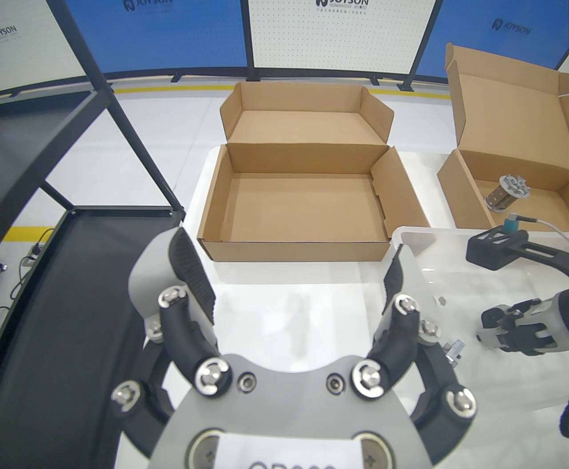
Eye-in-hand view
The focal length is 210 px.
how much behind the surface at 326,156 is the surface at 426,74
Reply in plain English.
Approximately 127.1 cm.
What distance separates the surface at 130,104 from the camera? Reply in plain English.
Approximately 157.4 cm.
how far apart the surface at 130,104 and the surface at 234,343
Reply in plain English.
Estimated: 207.3 cm.
